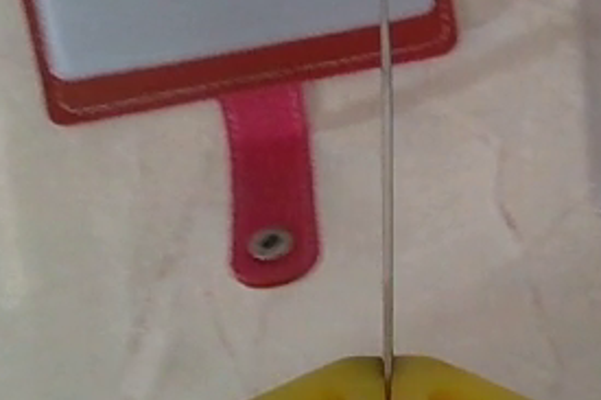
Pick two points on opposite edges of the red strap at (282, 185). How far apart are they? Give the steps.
Real size ≈ 2.0 cm
Opposite edges: (232, 189), (313, 184)
Size in the image = √((313 − 232)² + (189 − 184)²) = 81 px
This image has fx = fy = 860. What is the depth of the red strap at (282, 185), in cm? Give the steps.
Distance from the camera = focal length × real size ÷ size in the image = 860 × 2.0 ÷ 81 = 21.2 cm
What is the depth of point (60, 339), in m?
0.23
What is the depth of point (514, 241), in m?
0.23
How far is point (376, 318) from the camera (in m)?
0.23
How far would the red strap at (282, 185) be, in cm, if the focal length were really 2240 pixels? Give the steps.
Distance from the camera = focal length × real size ÷ size in the image = 2240 × 2.0 ÷ 81 = 55.3 cm
